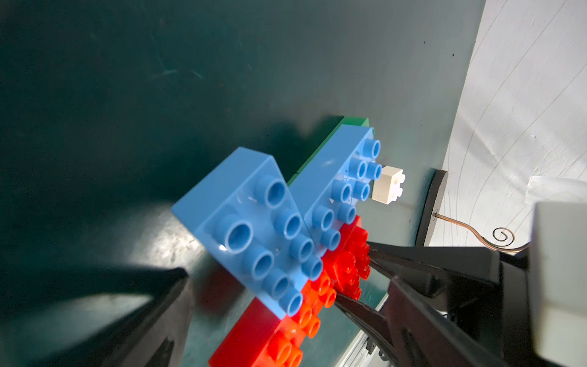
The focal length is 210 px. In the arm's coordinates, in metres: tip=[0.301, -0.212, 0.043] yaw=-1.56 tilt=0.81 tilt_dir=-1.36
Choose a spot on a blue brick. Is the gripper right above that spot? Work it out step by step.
Blue brick: at (239, 212)
Where the gripper would land: (291, 294)
Offset right in the image ≈ -0.021 m
Offset up in the image ≈ 0.047 m
Image right, in the arm's axes = (cos(yaw), sin(yaw)) = (cos(-1.56), sin(-1.56)) = (0.011, -1.000)
Image up, in the arm's axes = (-sin(yaw), cos(yaw)) = (1.000, 0.011)
Move = offset right × image right + offset up × image up = -0.021 × (0.011, -1.000) + 0.047 × (1.000, 0.011) = (0.047, 0.022) m
Goal = tip + move = (0.301, -0.212) + (0.047, 0.022) = (0.348, -0.190) m
Length of the move = √(0.047² + 0.022²) = 0.052 m
Lined up (within 0.02 m)? 0.052 ≥ 0.02, so no
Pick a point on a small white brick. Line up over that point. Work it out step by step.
Small white brick: at (388, 190)
Where the gripper would land: (291, 294)
Offset right in the image ≈ 0.167 m
Offset up in the image ≈ -0.004 m
Image right, in the arm's axes = (cos(yaw), sin(yaw)) = (cos(-1.56), sin(-1.56)) = (0.011, -1.000)
Image up, in the arm's axes = (-sin(yaw), cos(yaw)) = (1.000, 0.011)
Move = offset right × image right + offset up × image up = 0.167 × (0.011, -1.000) + (-0.004) × (1.000, 0.011) = (-0.002, -0.167) m
Goal = tip + move = (0.301, -0.212) + (-0.002, -0.167) = (0.299, -0.379) m
Length of the move = √((-0.002)² + (-0.167)²) = 0.167 m
Already lined up (within 0.02 m)? 0.167 ≥ 0.02, so no
